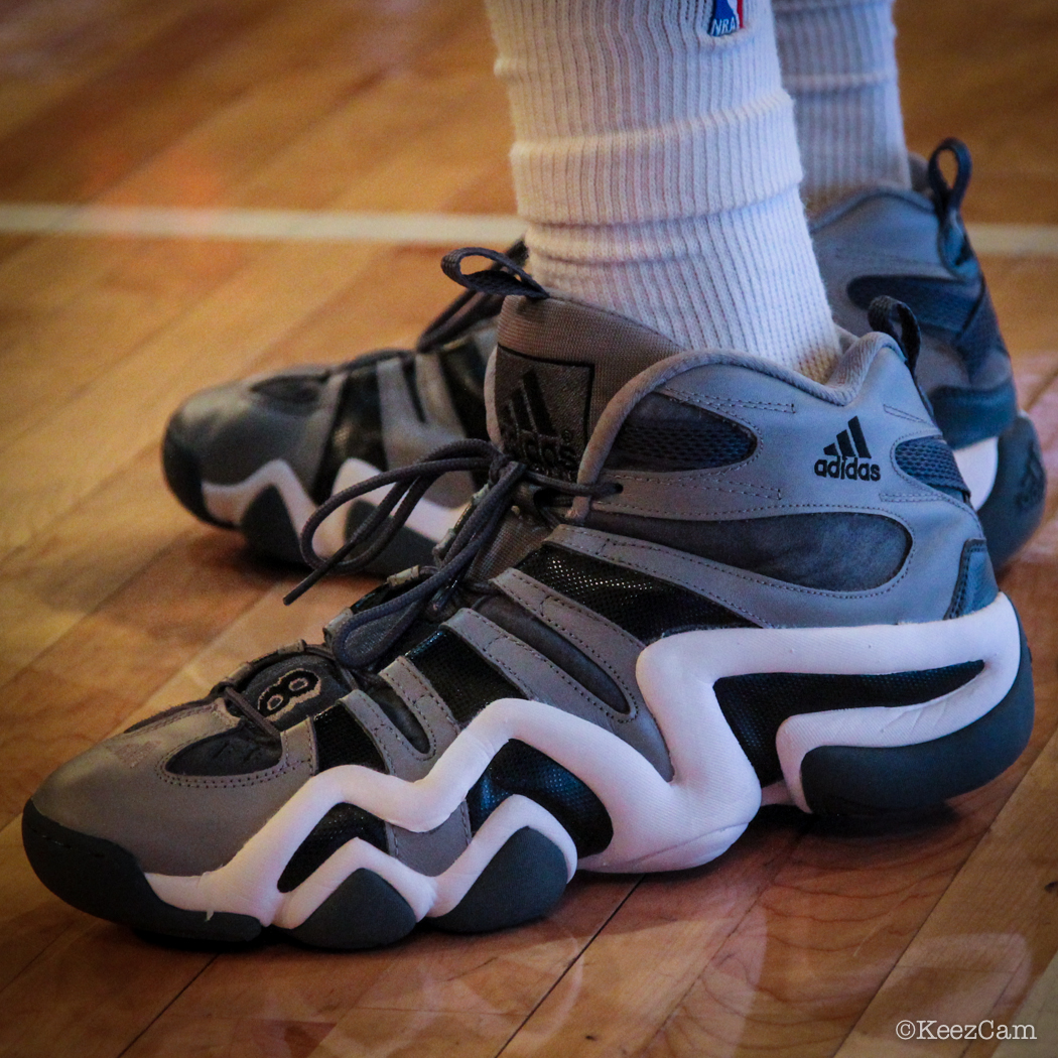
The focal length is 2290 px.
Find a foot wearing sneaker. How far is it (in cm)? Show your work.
Location: (578, 655)
Edge pixels: (53, 885), (964, 492)
Size in the image = √((964 − 53)² + (885 − 492)²) = 992 px
Real size ≈ 30.7 cm
Depth = focal length × real size / size in the image = 2290 × 30.7 / 992 = 70.9 cm
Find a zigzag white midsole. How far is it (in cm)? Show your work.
Location: (617, 766)
Edge pixels: (166, 900), (1017, 646)
Size in the image = √((1017 − 166)² + (900 − 646)²) = 888 px
Real size ≈ 27.4 cm
Depth = focal length × real size / size in the image = 2290 × 27.4 / 888 = 70.7 cm
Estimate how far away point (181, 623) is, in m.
0.913
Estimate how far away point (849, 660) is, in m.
0.712
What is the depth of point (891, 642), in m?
0.715
